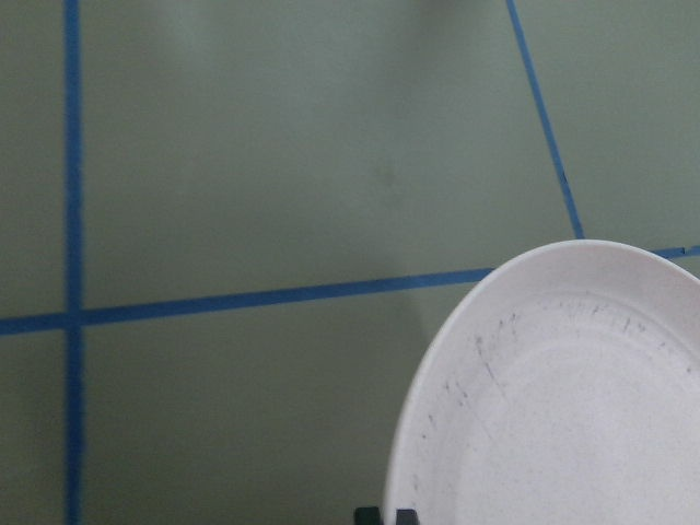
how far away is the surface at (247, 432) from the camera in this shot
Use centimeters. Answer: 32.1 centimeters.
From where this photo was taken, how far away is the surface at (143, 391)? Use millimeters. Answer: 308 millimeters.
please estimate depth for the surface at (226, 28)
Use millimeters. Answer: 396 millimeters.
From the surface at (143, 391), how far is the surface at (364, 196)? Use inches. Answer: 8.2 inches.
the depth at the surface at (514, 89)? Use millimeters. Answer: 480 millimeters.
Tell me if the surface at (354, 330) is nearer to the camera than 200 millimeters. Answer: No.
